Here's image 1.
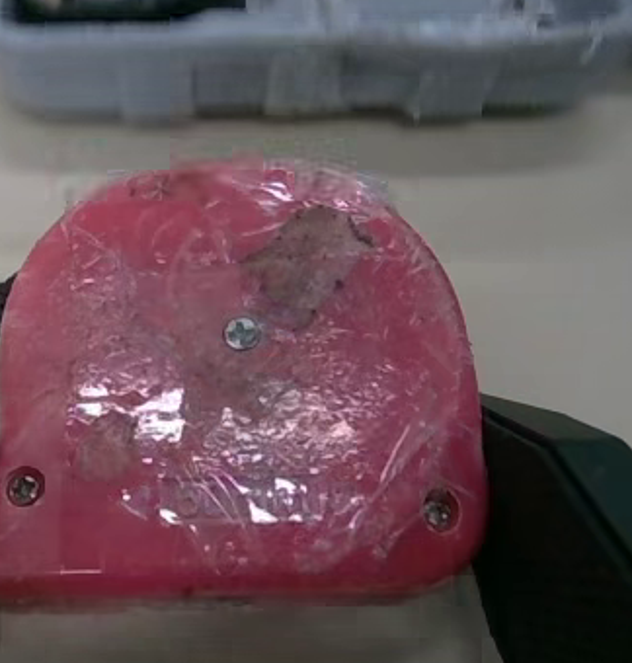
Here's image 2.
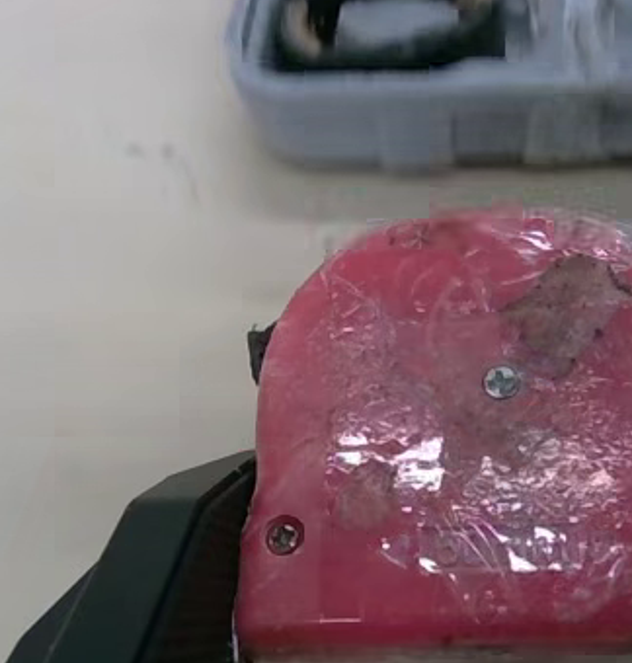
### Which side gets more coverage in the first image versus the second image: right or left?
Right

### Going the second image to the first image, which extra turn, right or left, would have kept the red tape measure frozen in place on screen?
Left

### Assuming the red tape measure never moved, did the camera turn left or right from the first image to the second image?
Left

